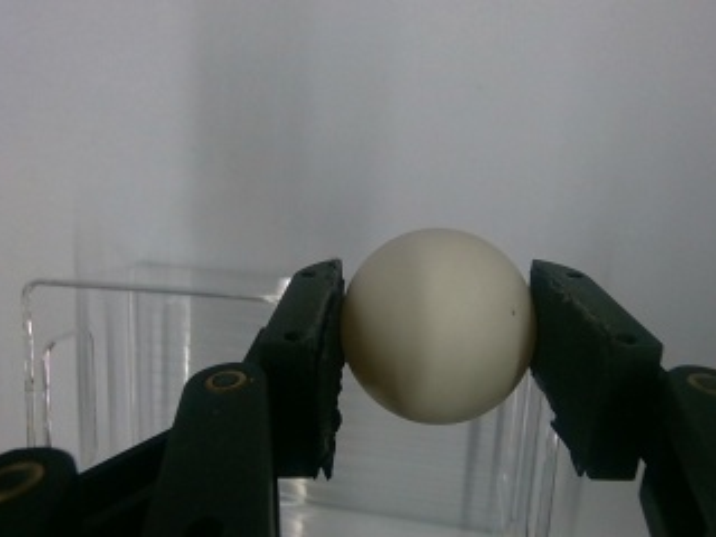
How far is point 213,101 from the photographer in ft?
0.98

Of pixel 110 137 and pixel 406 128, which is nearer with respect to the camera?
pixel 406 128

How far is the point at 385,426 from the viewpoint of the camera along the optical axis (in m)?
0.30

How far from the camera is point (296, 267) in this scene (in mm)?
301

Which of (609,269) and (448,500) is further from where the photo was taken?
(448,500)

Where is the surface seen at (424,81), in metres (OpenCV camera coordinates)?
(0.037, -0.104, 0.267)

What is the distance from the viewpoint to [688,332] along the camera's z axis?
254 mm

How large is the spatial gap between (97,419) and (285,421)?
0.34 metres

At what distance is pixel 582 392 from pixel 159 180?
30.2cm

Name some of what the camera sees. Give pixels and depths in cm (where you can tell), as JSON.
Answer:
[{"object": "ball", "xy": [437, 327], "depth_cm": 7.7}, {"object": "clear box", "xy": [144, 336]}]

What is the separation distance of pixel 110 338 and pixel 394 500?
21.8 cm

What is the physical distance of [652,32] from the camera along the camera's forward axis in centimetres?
23.7

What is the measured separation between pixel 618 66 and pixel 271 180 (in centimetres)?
20.2

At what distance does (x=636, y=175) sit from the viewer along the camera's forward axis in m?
0.25

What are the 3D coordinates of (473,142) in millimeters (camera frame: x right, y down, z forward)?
(64, -70, 266)

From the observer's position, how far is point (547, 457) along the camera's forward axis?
28.2 centimetres

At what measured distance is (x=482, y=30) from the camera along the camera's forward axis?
256 millimetres

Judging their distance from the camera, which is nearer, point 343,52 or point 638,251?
point 638,251
